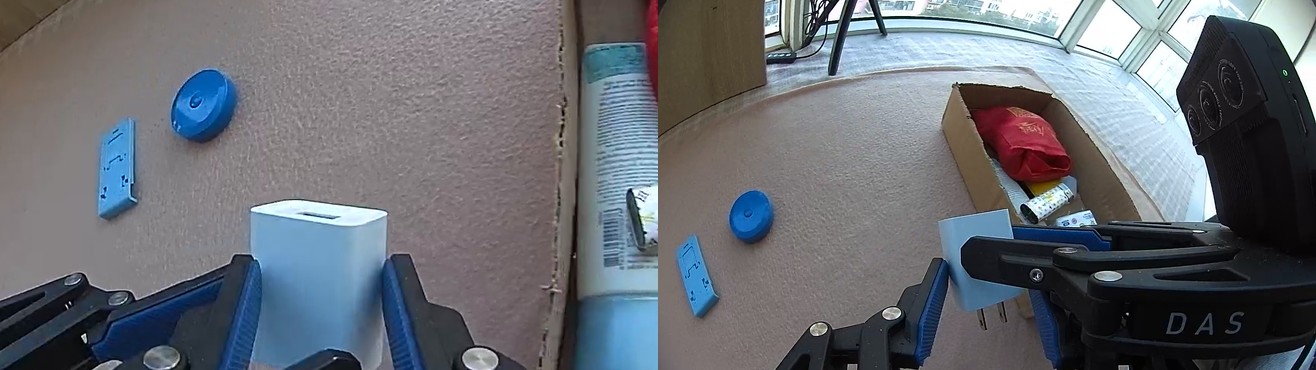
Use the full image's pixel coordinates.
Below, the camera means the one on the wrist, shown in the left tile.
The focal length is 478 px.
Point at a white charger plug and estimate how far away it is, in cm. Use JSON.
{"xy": [316, 274], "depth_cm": 11.9}
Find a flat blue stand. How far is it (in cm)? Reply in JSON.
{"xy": [118, 169], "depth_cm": 33.9}
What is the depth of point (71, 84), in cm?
44.6
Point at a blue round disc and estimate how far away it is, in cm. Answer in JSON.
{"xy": [204, 103], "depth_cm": 30.6}
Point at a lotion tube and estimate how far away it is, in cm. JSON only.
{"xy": [626, 197], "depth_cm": 14.1}
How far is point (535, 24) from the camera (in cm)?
22.8
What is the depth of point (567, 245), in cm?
14.2
